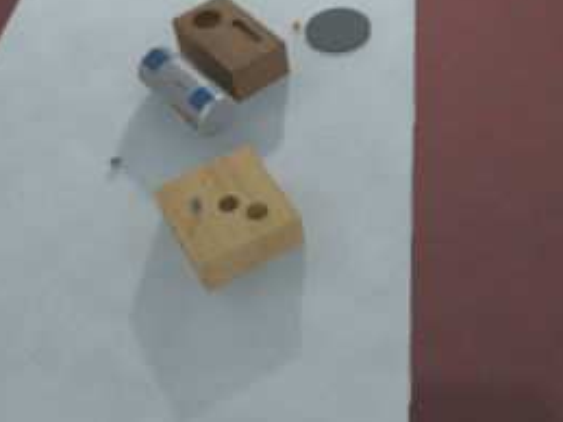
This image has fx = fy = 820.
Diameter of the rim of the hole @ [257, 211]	2 centimeters
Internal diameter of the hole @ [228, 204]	2 centimeters
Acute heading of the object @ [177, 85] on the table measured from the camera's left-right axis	51 deg
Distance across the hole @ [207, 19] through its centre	4 centimeters
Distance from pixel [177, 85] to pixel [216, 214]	19 centimeters
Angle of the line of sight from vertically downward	39 deg
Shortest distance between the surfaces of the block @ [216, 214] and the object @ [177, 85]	6 centimeters
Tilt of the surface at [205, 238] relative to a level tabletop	0 deg
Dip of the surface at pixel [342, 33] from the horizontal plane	0 deg
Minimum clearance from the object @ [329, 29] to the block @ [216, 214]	21 centimeters
